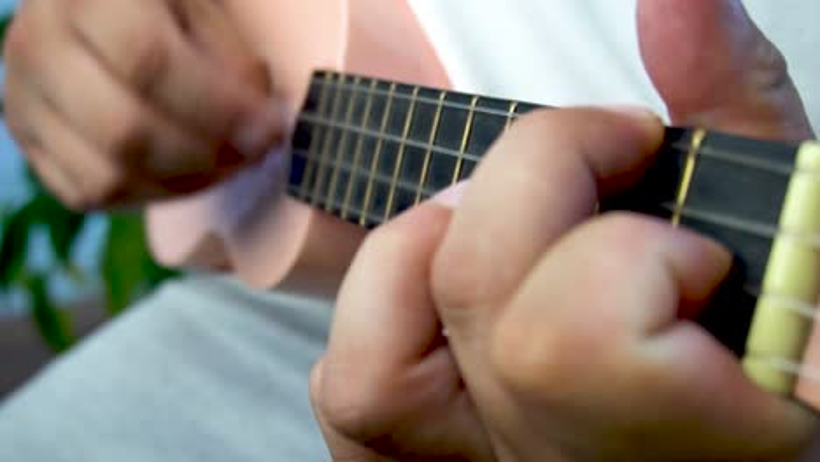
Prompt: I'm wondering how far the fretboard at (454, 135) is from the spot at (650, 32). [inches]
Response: Roughly 2 inches.

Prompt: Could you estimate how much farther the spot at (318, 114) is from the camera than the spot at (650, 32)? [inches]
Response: 6 inches more distance.

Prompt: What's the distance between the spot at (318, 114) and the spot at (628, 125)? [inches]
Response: Straight line: 8 inches.

